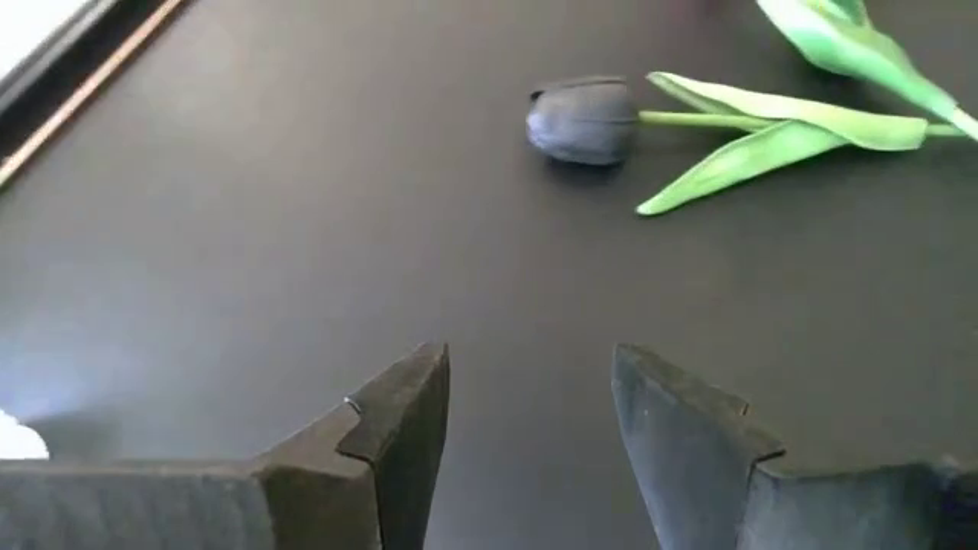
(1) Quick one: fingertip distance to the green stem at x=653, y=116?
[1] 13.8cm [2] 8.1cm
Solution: 1
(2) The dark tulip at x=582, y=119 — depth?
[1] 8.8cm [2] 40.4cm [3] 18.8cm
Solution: 3
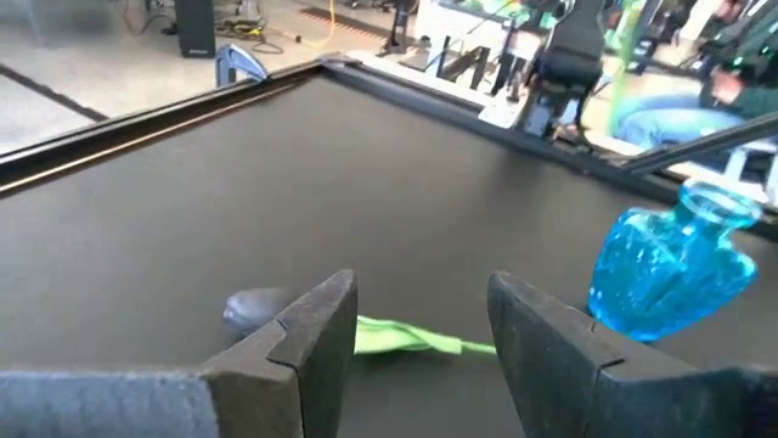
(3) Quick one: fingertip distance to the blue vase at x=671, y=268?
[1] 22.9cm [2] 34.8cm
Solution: 1
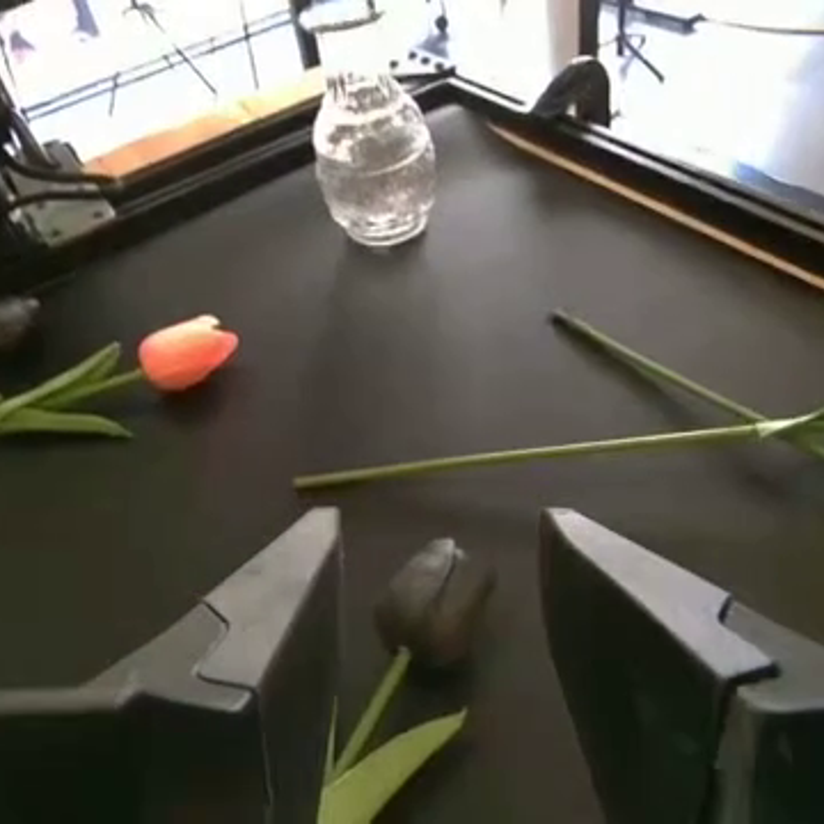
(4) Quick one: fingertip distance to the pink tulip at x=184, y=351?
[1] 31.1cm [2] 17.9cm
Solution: 1
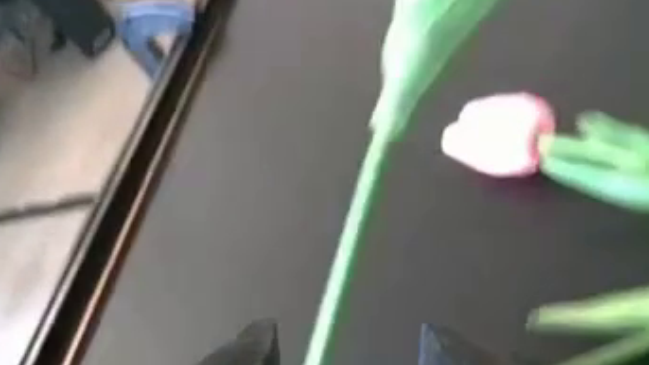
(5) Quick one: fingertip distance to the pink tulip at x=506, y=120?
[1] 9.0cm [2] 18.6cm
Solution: 2
